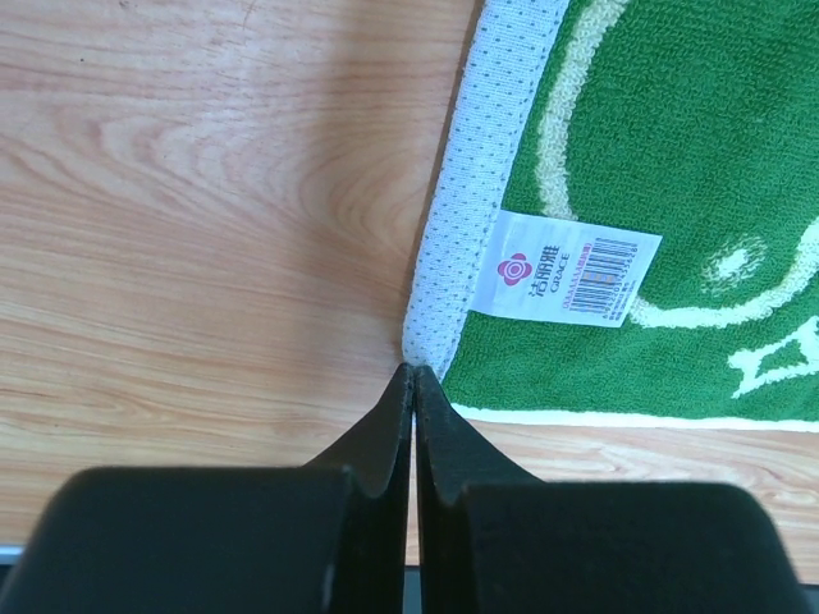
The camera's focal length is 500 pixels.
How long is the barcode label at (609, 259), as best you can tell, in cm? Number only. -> 2.3
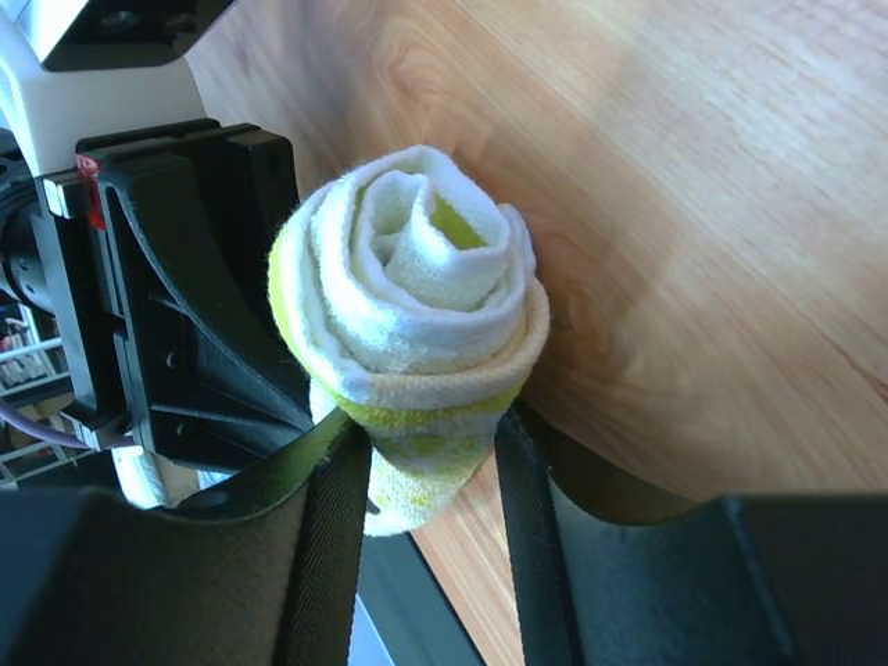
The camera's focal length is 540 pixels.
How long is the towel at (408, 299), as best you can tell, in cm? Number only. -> 7.5
